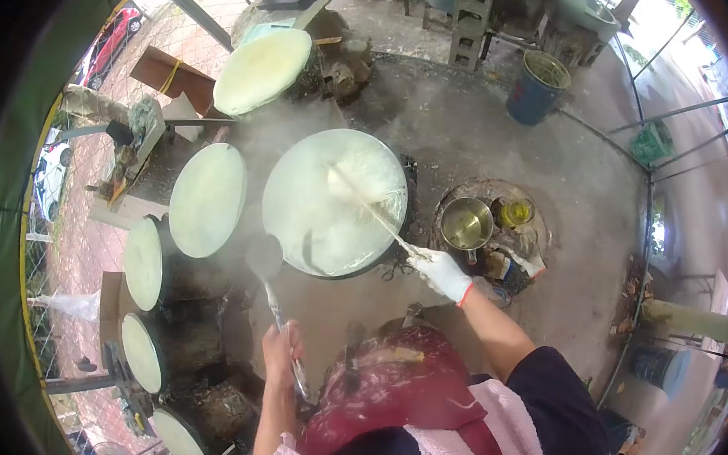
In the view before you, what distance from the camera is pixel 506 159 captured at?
1.333 meters

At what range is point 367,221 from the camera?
0.614 metres

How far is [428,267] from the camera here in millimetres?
497

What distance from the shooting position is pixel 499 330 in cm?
37.4

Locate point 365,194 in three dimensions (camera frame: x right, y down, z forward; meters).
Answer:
(0.003, -0.079, 0.618)

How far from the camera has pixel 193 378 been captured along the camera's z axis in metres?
0.901

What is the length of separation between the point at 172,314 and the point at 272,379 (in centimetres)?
92.2

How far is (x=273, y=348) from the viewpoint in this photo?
1.256ft

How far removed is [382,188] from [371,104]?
112.3 centimetres

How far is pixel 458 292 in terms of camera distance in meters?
0.453

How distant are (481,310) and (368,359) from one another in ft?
0.892

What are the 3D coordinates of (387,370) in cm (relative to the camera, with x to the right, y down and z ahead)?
(4.4, 28.3, 45.7)

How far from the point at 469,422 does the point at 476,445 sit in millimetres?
30

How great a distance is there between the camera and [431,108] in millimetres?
1456

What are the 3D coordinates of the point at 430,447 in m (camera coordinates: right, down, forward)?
(0.057, 0.196, 0.163)

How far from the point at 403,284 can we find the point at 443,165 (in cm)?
69.6

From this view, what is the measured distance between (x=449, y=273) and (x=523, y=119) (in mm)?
1464

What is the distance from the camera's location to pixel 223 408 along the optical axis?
2.928ft
